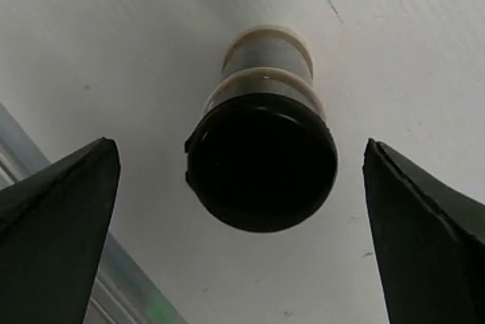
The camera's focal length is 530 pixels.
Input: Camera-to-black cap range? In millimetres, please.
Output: ~139 millimeters
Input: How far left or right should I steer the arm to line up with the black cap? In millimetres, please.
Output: right by 6 millimeters
